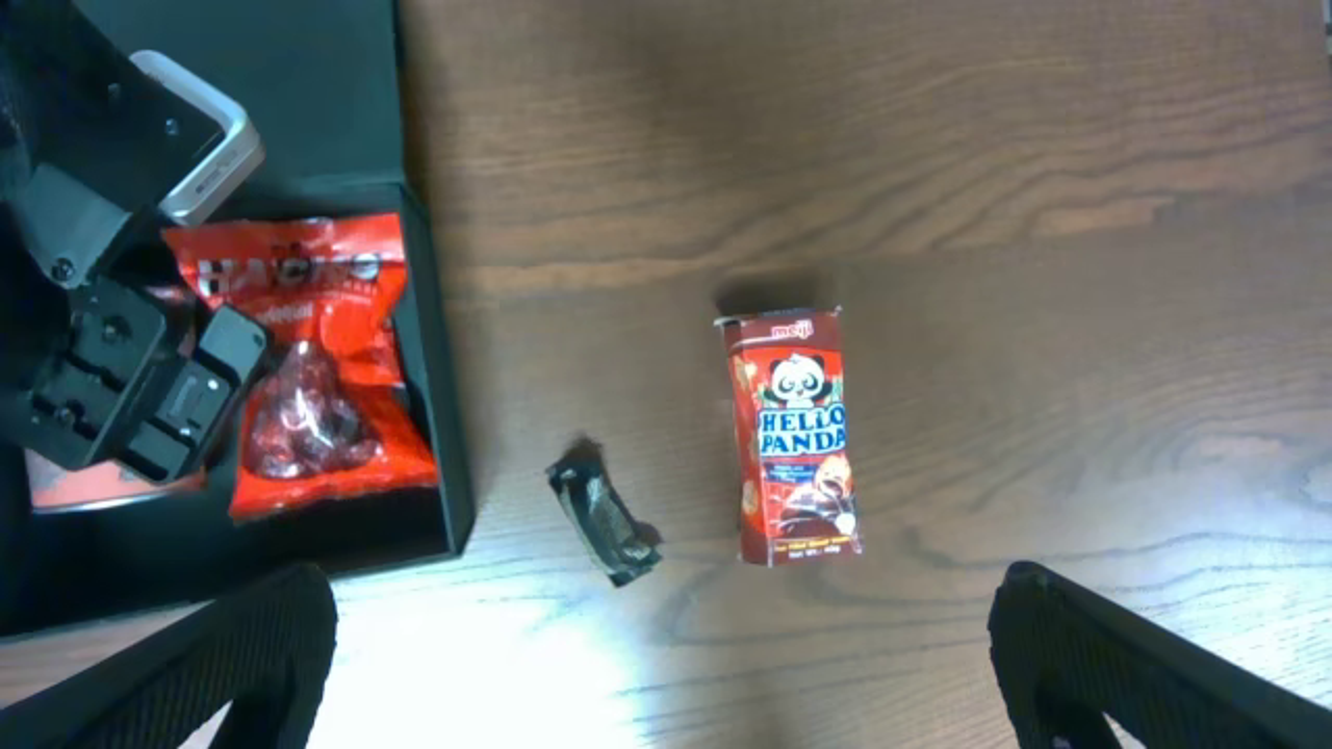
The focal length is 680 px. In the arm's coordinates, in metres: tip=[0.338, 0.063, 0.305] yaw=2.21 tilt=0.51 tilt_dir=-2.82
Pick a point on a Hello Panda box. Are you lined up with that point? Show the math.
Hello Panda box: pixel (783, 344)
Where the gripper would land: (569, 457)
Error right in the image ≈ 0.115 m
Error up in the image ≈ 0.065 m
Image right, in the arm's axes = (cos(yaw), sin(yaw)) = (cos(2.21), sin(2.21)) = (-0.597, 0.803)
Image up, in the arm's axes = (-sin(yaw), cos(yaw)) = (-0.803, -0.597)
Move = error right · image right + error up · image up = 0.115 · (-0.597, 0.803) + 0.065 · (-0.803, -0.597) = (-0.121, 0.054) m
Target = tip + move = (0.338, 0.063) + (-0.121, 0.054) = (0.217, 0.117) m
Distance to move = √((-0.121)² + 0.054²) = 0.133 m
Lined up (within 0.02 m)? 0.133 ≥ 0.02, so no
